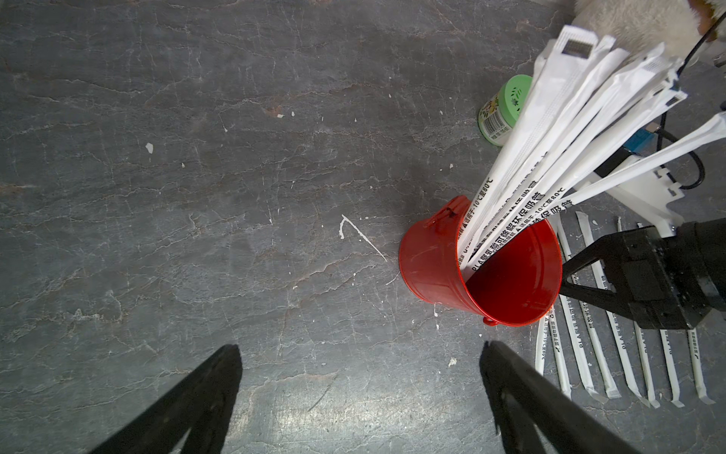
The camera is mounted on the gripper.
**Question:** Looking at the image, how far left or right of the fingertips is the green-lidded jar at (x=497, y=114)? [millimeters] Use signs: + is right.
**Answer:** 166

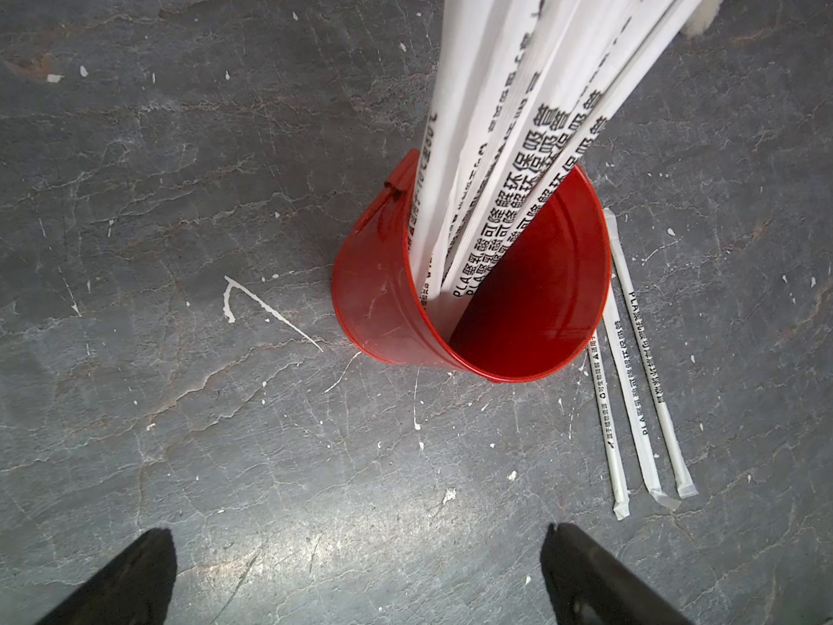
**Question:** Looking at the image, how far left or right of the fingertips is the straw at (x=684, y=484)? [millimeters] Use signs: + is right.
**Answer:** 276

